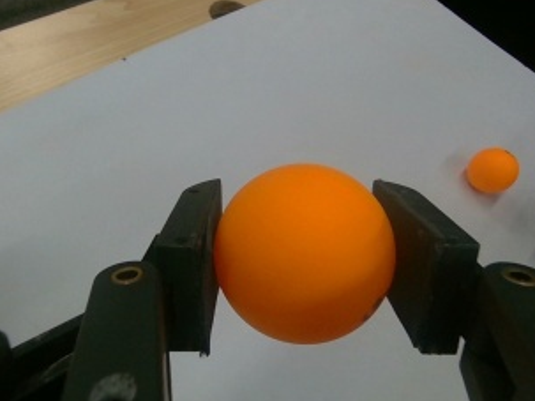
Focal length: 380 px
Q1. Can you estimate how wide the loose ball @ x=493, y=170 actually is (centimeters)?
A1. 4.3 centimeters.

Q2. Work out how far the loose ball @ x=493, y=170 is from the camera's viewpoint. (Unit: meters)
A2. 0.327 meters.

